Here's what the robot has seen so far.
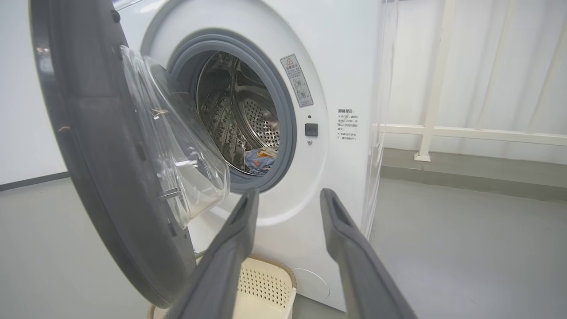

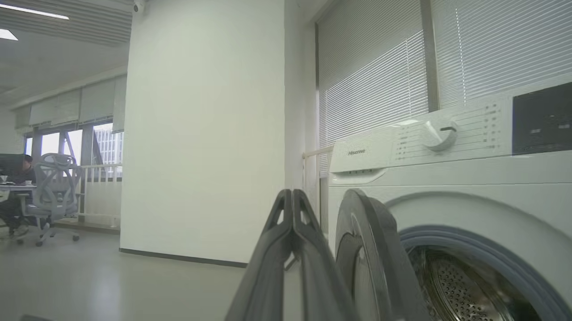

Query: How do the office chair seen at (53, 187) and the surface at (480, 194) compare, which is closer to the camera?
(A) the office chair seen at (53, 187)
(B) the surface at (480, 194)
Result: (B) the surface at (480, 194)
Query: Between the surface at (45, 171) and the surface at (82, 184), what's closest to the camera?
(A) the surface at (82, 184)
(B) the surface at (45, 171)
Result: (B) the surface at (45, 171)
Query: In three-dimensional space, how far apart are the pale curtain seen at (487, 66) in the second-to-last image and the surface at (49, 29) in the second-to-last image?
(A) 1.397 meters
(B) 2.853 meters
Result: (A) 1.397 meters
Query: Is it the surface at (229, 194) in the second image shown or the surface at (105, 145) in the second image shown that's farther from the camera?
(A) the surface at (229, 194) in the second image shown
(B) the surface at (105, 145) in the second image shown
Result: (B) the surface at (105, 145) in the second image shown
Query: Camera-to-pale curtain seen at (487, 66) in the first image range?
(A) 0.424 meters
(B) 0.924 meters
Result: (B) 0.924 meters
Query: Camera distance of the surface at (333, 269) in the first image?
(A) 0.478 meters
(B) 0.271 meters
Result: (A) 0.478 meters
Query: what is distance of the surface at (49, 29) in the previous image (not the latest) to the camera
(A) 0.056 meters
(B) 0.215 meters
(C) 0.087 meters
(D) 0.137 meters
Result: (D) 0.137 meters
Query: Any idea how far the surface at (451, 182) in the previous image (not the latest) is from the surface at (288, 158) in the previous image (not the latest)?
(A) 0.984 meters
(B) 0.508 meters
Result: (A) 0.984 meters
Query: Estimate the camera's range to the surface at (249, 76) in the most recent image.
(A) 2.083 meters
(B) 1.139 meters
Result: (A) 2.083 meters
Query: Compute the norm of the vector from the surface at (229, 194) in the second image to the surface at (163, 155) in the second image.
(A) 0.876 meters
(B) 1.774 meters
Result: (A) 0.876 meters
